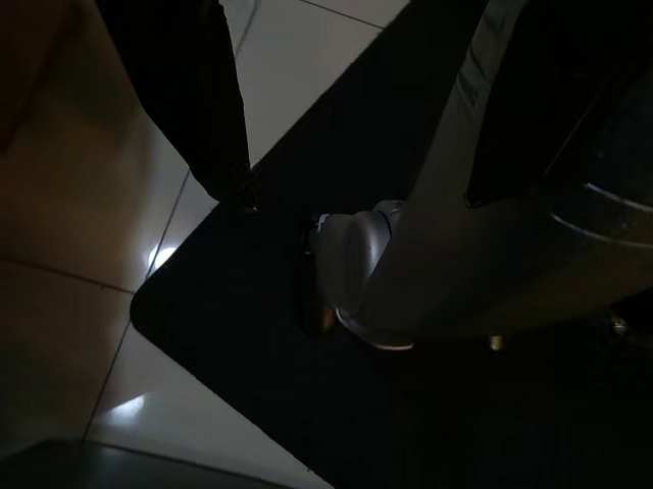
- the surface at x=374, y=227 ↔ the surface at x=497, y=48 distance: 0.189 m.
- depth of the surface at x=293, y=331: 0.582 m.
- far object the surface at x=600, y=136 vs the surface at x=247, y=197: The surface at x=247, y=197.
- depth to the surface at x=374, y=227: 0.272 m.
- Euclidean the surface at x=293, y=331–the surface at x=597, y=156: 0.537 m.
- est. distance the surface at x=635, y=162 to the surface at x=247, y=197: 0.079 m.
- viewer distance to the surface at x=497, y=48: 0.085 m.
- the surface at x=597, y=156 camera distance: 0.073 m.
